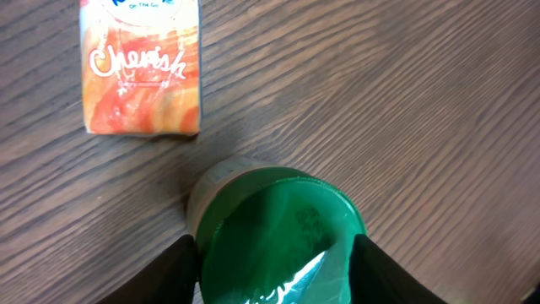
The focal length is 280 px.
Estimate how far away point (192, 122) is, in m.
0.14
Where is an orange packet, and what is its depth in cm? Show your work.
Position in the image: (139, 34)
Opposite edges: (82, 68), (198, 66)
Size in the image = sqrt((198 - 82)^2 + (68 - 66)^2) = 116 px
Real size ≈ 5.2 cm
Distance from the camera = focal length * real size / size in the image = 280 * 5.2 / 116 = 12.6 cm
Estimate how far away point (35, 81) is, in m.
0.14
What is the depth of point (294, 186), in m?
0.10
